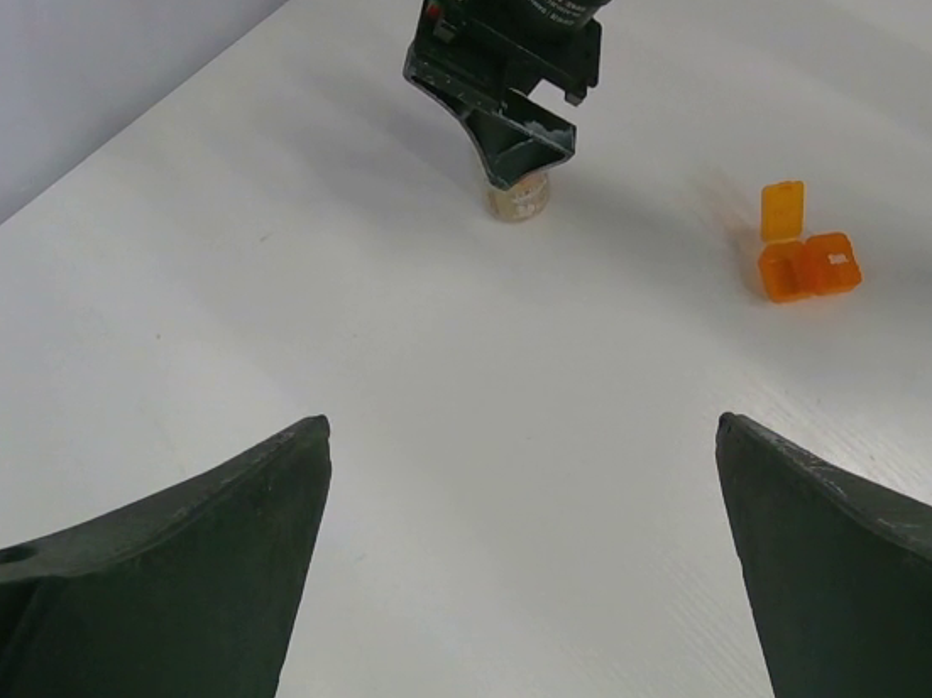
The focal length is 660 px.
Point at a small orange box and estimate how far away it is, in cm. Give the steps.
Position in the image: (783, 198)
Edge pixels: (783, 183), (783, 239)
Size in pixels = 239 - 183 = 56 px
Real size: about 3.8 cm
Depth = focal length * real size / size in pixels = 660 * 3.8 / 56 = 44.8 cm
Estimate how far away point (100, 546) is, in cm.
8.2
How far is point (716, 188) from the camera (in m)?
0.49
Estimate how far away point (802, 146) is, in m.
0.49
